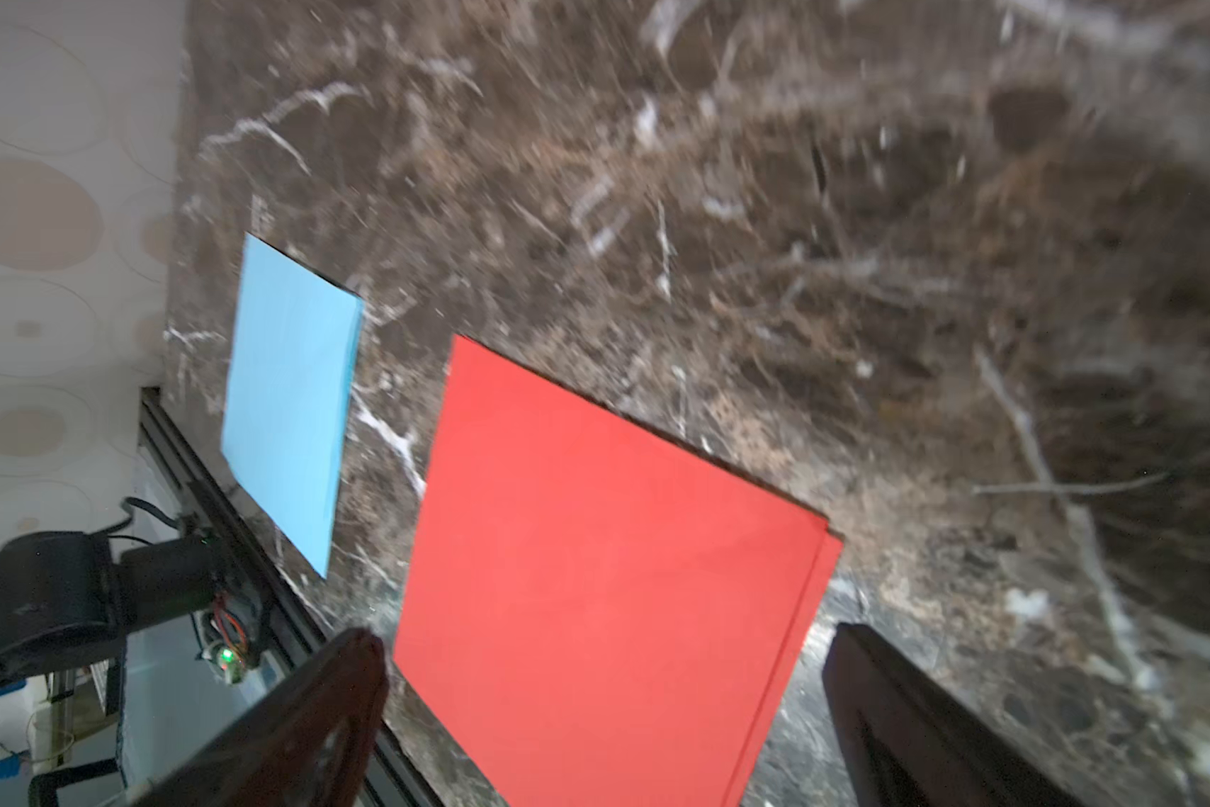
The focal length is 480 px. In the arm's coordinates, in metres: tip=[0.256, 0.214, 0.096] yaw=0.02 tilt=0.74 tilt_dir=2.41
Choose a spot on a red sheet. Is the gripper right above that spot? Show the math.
Red sheet: pixel (618, 581)
Where the gripper would land: (744, 540)
Offset right in the picture ≈ -0.053 m
Offset up in the picture ≈ -0.025 m
Picture right, in the arm's axes = (cos(yaw), sin(yaw)) = (cos(0.02), sin(0.02)) = (1.000, 0.020)
Picture up, in the arm's axes = (-sin(yaw), cos(yaw)) = (-0.020, 1.000)
Move = offset right * picture right + offset up * picture up = -0.053 * (1.000, 0.020) + (-0.025) * (-0.020, 1.000) = (-0.052, -0.026) m
Target = tip + move = (0.256, 0.214) + (-0.052, -0.026) = (0.204, 0.188) m
Distance to move = sqrt((-0.052)^2 + (-0.026)^2) = 0.058 m
Lined up (within 0.02 m)? 0.058 >= 0.02, so no
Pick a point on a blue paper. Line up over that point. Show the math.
Blue paper: pixel (297, 324)
Where the gripper would land: (744, 540)
Offset right in the picture ≈ -0.328 m
Offset up in the picture ≈ 0.093 m
Picture right, in the arm's axes = (cos(yaw), sin(yaw)) = (cos(0.02), sin(0.02)) = (1.000, 0.020)
Picture up, in the arm's axes = (-sin(yaw), cos(yaw)) = (-0.020, 1.000)
Move = offset right * picture right + offset up * picture up = -0.328 * (1.000, 0.020) + 0.093 * (-0.020, 1.000) = (-0.330, 0.086) m
Target = tip + move = (0.256, 0.214) + (-0.330, 0.086) = (-0.074, 0.300) m
Distance to move = sqrt((-0.330)^2 + 0.086^2) = 0.341 m
Lined up already (within 0.02 m)? 0.341 >= 0.02, so no
